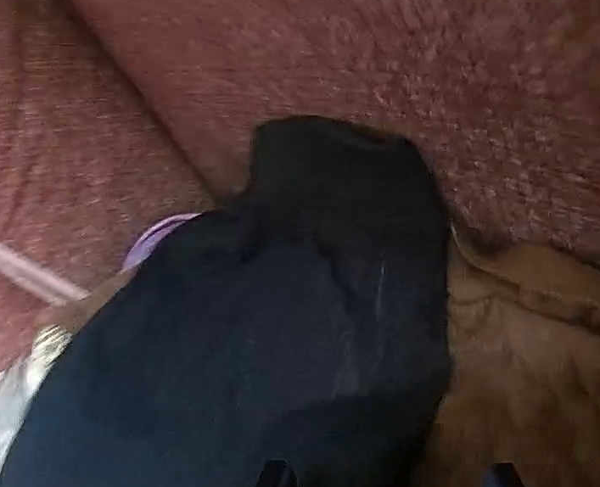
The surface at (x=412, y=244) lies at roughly 160 millimetres from the camera.
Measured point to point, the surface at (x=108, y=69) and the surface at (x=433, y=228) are 254 millimetres apart.
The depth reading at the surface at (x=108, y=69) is 315 millimetres.
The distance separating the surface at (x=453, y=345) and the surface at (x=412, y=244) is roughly 35 millimetres.
